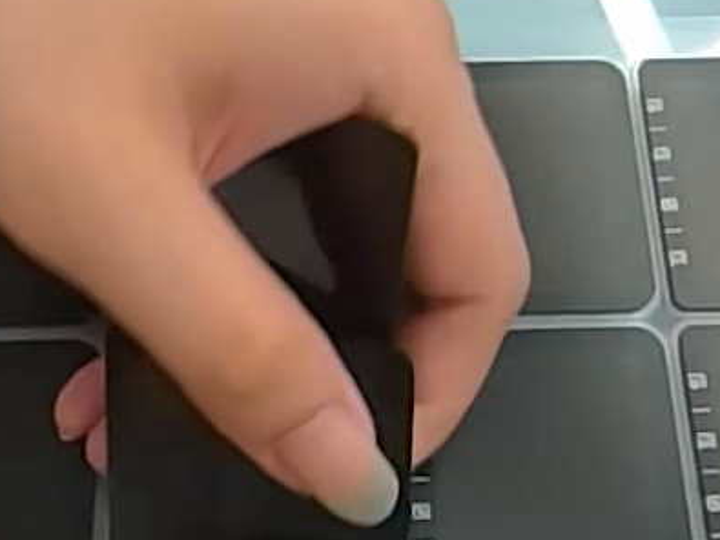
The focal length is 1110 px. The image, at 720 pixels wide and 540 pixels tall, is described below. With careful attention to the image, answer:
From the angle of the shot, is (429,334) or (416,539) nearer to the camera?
(429,334)

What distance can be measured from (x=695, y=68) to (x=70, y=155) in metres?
0.145

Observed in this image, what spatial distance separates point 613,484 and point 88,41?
4.80 inches

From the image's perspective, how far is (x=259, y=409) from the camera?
0.511 ft

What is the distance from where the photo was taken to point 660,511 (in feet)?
0.657

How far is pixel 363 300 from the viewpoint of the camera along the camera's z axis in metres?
0.184

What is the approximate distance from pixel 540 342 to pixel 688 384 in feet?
0.093

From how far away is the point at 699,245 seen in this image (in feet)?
0.719

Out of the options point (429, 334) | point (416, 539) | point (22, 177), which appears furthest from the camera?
point (416, 539)

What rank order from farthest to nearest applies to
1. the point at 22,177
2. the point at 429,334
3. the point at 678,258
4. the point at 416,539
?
the point at 678,258, the point at 416,539, the point at 429,334, the point at 22,177

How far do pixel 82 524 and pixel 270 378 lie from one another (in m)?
0.065

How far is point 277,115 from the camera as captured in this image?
0.507ft

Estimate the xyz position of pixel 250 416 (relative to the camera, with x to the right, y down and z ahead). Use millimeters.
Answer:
(-16, 21, 157)

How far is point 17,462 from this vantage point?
201 mm

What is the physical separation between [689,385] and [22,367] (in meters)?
0.125

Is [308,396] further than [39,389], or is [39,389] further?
[39,389]

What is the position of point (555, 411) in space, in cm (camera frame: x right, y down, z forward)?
(3.6, 2.6, 20.7)

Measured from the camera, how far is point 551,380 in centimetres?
20.8

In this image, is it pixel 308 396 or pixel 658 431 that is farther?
pixel 658 431

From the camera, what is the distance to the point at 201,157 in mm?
154

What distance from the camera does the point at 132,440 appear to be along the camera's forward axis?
0.215m

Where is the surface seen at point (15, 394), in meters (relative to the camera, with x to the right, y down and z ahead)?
(-0.064, 0.023, 0.205)

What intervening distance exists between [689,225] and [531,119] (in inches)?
1.55
